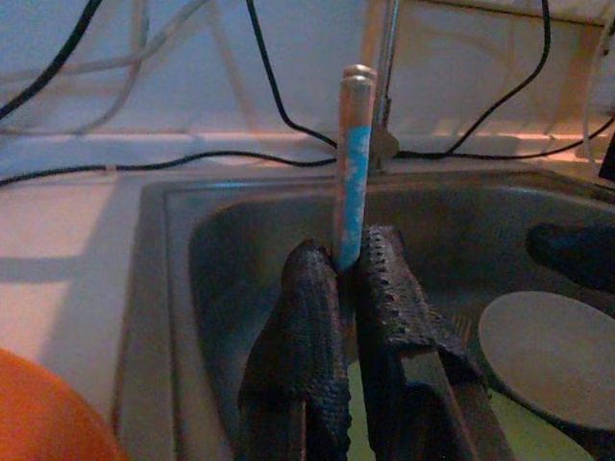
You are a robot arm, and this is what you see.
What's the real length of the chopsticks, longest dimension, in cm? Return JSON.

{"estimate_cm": 4.4}

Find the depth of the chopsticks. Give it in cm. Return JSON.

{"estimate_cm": 8.2}

